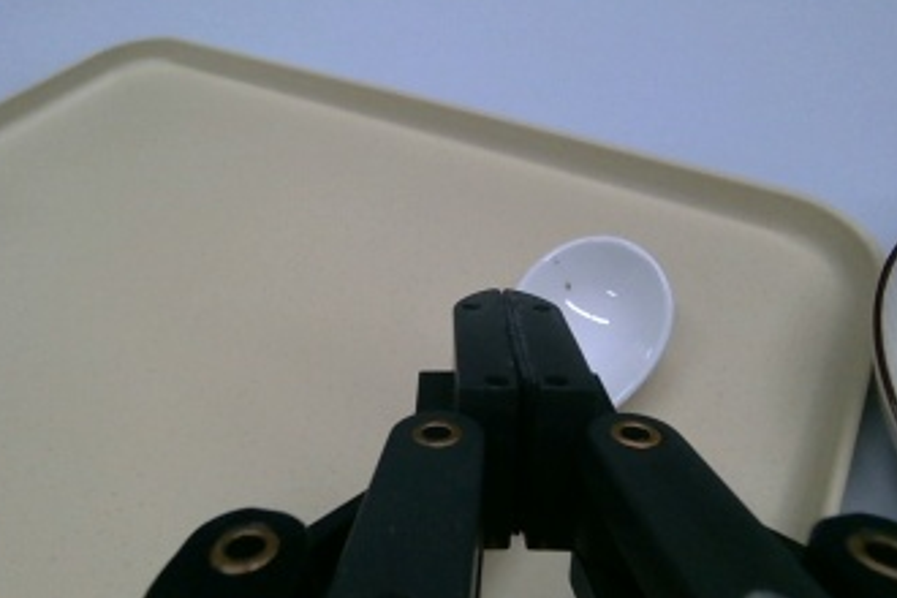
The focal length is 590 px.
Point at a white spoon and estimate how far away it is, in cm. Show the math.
Pixel: (596, 275)
Endpoints: (564, 246), (656, 357)
Apparent size = √((656 − 564)² + (357 − 246)²) = 144 px
True size ≈ 4.4 cm
Depth = focal length × true size ÷ apparent size = 590 × 4.4 ÷ 144 = 18.0 cm
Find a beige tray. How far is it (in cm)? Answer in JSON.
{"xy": [186, 243], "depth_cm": 22.3}
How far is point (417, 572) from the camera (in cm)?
5.2
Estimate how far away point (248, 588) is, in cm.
5.4
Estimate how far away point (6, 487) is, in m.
0.161
